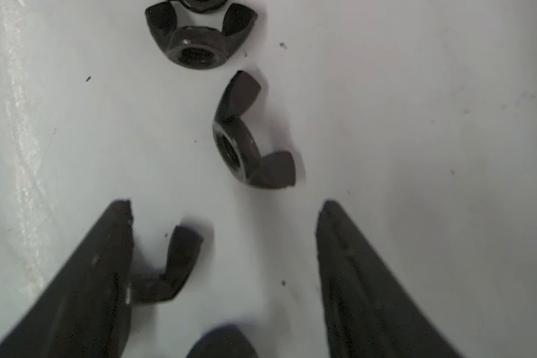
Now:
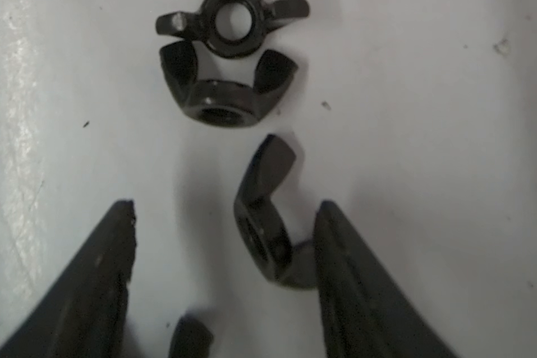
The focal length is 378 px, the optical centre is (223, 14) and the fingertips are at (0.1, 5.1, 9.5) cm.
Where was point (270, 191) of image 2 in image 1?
[240, 113]
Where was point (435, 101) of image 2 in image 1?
[369, 34]
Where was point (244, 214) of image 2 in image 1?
[221, 132]
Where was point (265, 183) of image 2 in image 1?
[236, 107]
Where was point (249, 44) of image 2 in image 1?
out of view
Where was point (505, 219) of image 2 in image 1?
[430, 121]
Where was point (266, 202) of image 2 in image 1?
[237, 120]
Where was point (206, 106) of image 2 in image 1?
[184, 46]
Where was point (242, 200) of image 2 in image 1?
[217, 121]
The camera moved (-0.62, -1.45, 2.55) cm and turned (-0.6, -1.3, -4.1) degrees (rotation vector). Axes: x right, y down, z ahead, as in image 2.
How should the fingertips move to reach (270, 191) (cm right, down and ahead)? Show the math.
In image 1: (240, 113)
Lens distortion: small
Corrected for the turn = (240, 113) rotated by (0.6, 1.3, 4.1) degrees = (242, 110)
Shift in y = 110 - 191 = -81 px
Pixels from centre = 110 - 14 = 96 px
Depth = (focal length * move down - pixels from centre * move ahead) / shift = (378 * (-1.45) - 96 * 2.55) / (-81) = (-548.1 - 244.8) / (-81) = -792.9 / (-81) = 9.8 cm
Right of the camera ≈ 1.2 cm
Down from the camera ≈ 4.3 cm
Offset = (right, down, depth) - fingertips = (1.2, 4.3, 9.8) - (0.1, 5.1, 9.5) = (1.1, -0.8, 0.3) cm
If I closed now, would that point be between the fingertips? maybe
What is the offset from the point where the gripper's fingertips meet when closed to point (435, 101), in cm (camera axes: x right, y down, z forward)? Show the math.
In image 1: (369, 34)
Lens distortion: small
Corrected for the turn = (369, 34) rotated by (0.6, 1.3, 4.1) degrees = (377, 41)
Shift in y = 41 - 101 = -60 px
Pixels from centre = 41 - 14 = 27 px
Depth = (focal length * move down - pixels from centre * move ahead) / shift = (378 * (-1.45) - 27 * 2.55) / (-60) = (-548.1 - 68.85) / (-60) = -616.95 / (-60) = 10.3 cm
Right of the camera ≈ 5.8 cm
Down from the camera ≈ 2.2 cm
Offset = (right, down, depth) - fingertips = (5.8, 2.2, 10.3) - (0.1, 5.1, 9.5) = (5.7, -2.9, 0.8) cm
If I closed now, would that point be between the fingertips? no
